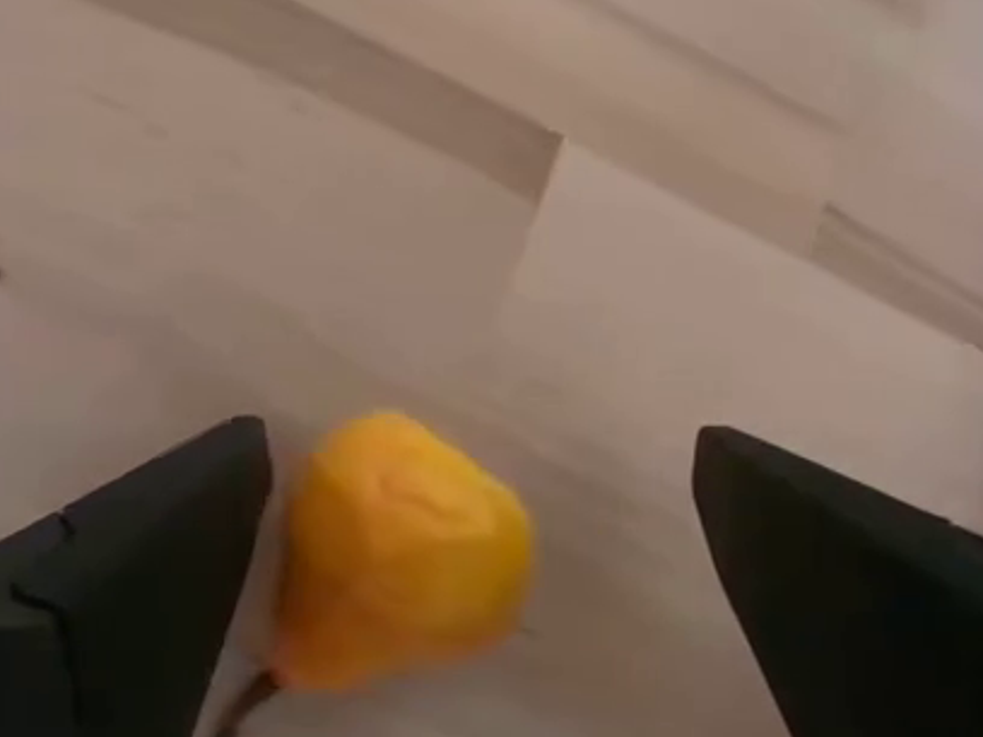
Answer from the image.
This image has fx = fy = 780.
- In which lateral direction, left or right, does the small orange fruit at <386, 543> sit relative to the gripper? Reply in plain English.
- To bring the tool in line with the small orange fruit at <386, 543>, nudge it left.
- What's the camera depth reading for the small orange fruit at <386, 543>? Reply in plain English.
- The small orange fruit at <386, 543> appears at a camera distance of 87 millimeters.
